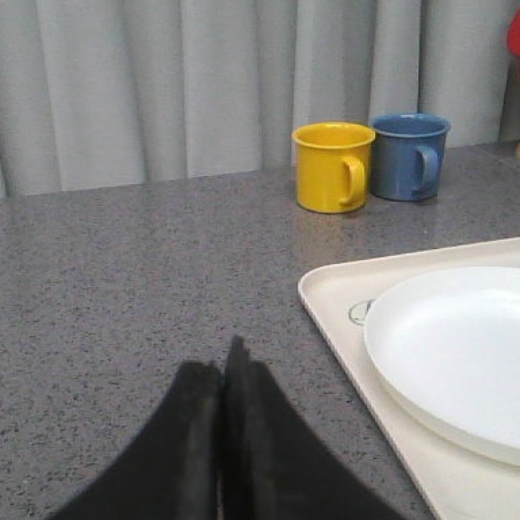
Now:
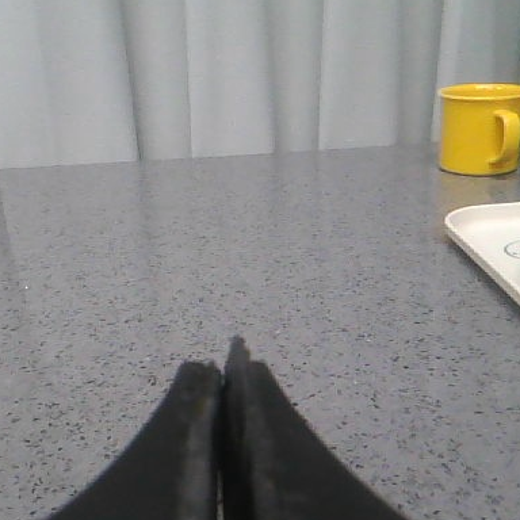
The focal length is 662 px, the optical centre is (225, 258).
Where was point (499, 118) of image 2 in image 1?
[345, 165]
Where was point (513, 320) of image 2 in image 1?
[352, 402]
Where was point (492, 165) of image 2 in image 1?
[343, 206]
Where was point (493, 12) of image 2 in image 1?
[342, 48]
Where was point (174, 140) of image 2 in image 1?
[43, 175]
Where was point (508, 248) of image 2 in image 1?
[351, 312]
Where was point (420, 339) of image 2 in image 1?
hidden
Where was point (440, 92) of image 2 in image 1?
[296, 137]
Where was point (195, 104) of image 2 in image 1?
[62, 142]
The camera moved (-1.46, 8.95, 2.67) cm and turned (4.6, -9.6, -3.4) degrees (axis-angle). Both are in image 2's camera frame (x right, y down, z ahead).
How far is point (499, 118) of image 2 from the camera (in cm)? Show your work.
Same point in image 1: (345, 165)
Lens distortion: small
With the camera's turn undone = (345, 165) rotated by (-4.6, 9.6, 3.4) degrees = (467, 227)
Disparity in y = 227 − 118 = 109 px
Pixels from centre = 227 − 258 = -31 px
Depth = (focal length × move down − pixels from centre × move ahead) ÷ disparity = (662 × 8.95 − (-31) × 2.67) ÷ 109 = (5924.9 − (-82.77)) ÷ 109 = 6007.67 ÷ 109 = 55.1 cm
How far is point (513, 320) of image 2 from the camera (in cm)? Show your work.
Same point in image 1: (352, 402)
Lens distortion: small
With the camera's turn undone = (352, 402) rotated by (-4.6, 9.6, 3.4) degrees = (465, 479)
Disparity in y = 479 − 320 = 159 px
Pixels from centre = 479 − 258 = 221 px
Depth = (focal length × move down − pixels from centre × move ahead) ÷ disparity = (662 × 8.95 − 221 × 2.67) ÷ 159 = (5924.9 − 590.07) ÷ 159 = 5334.83 ÷ 159 = 33.6 cm
